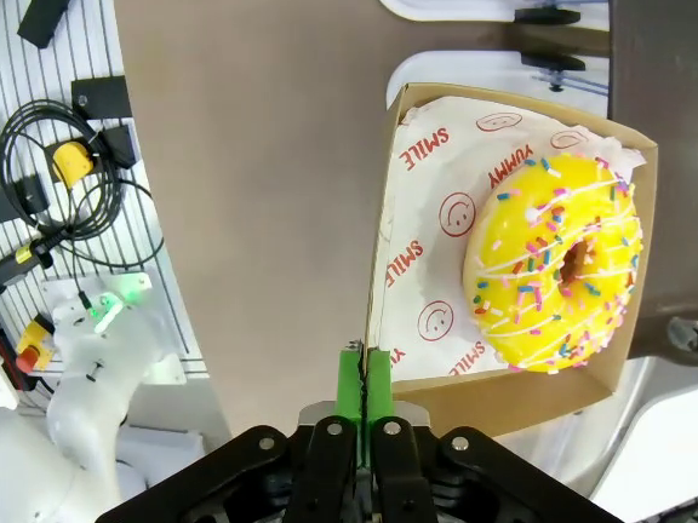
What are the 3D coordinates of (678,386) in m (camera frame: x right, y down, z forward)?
(0.534, 0.197, 0.552)

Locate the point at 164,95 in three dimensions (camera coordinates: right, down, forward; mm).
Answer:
(-170, -156, 367)

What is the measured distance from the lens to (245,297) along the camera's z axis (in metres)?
0.466

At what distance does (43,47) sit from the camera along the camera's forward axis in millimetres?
424

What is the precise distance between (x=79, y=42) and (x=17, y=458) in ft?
1.592

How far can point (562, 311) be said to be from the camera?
15.0 centimetres

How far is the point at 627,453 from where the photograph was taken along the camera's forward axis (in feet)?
2.028

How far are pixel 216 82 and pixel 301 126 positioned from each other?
0.287 ft

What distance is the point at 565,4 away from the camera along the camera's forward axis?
31.2 cm

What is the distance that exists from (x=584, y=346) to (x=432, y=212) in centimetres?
8.2

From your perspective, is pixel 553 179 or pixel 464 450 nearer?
pixel 464 450

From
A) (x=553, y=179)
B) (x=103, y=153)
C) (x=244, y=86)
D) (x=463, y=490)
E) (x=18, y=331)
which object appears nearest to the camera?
(x=463, y=490)

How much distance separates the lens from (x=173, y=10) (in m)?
0.330

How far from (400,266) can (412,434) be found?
2.90 inches

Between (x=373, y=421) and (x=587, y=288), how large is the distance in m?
0.101

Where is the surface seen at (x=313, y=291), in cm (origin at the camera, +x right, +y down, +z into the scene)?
(-3.7, 3.1, 46.2)

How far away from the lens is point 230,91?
1.205 ft

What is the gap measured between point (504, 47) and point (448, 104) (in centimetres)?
25.5

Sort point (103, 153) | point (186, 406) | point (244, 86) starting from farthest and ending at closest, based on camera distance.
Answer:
1. point (186, 406)
2. point (103, 153)
3. point (244, 86)

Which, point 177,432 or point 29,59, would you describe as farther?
point 177,432

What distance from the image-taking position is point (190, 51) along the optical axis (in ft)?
1.145

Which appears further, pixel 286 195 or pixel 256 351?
pixel 256 351

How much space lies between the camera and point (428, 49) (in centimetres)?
34.8
